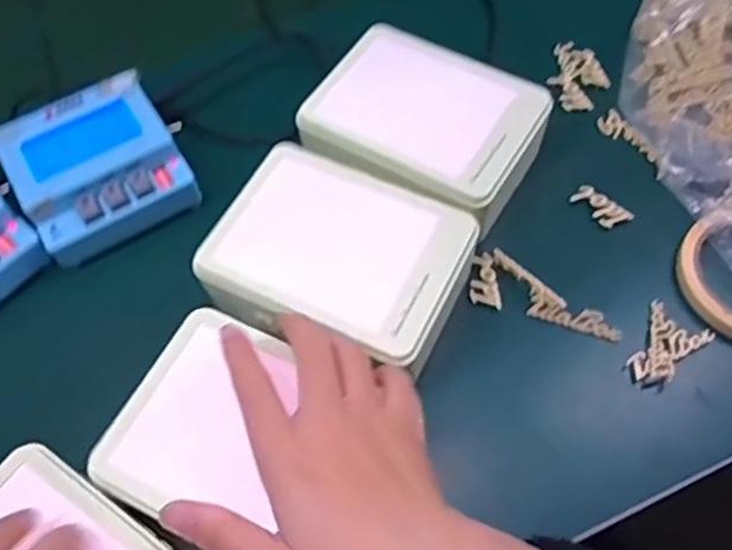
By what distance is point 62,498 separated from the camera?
320 mm

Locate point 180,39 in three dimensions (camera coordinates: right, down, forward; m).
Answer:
(-0.176, -0.223, 0.645)

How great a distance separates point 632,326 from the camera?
1.387 ft

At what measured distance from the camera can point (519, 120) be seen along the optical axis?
429 millimetres

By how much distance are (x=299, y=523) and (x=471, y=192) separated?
21.9 cm

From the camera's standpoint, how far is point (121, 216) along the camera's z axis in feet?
1.429

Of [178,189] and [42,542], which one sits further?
[178,189]

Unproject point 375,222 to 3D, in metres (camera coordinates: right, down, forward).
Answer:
(0.005, -0.030, 0.394)

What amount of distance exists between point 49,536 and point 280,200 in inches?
8.24

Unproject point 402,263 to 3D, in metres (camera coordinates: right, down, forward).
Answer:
(0.020, -0.006, 0.378)

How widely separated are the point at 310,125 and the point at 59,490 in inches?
9.96

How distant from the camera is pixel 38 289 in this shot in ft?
1.499

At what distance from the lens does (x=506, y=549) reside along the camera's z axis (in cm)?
28.4

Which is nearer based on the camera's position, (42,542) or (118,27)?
(42,542)

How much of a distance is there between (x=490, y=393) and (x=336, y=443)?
0.505 ft

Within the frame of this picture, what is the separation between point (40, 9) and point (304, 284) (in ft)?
1.606

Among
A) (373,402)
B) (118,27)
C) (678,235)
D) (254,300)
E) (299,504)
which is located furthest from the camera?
(118,27)

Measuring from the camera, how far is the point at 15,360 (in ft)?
1.461

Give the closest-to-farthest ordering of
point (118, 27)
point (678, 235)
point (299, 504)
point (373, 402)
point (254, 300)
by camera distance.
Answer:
point (299, 504) → point (373, 402) → point (254, 300) → point (678, 235) → point (118, 27)

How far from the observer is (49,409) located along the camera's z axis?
45.0 centimetres

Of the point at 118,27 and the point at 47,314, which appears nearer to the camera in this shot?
the point at 47,314

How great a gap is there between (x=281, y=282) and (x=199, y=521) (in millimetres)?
135

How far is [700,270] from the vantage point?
16.22 inches
